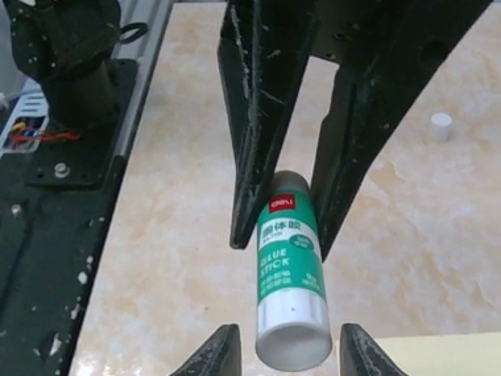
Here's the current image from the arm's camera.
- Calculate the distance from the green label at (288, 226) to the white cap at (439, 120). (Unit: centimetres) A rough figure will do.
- 42 cm
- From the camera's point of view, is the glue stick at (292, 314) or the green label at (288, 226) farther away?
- the green label
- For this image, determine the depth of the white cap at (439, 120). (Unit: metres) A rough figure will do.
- 0.55 m
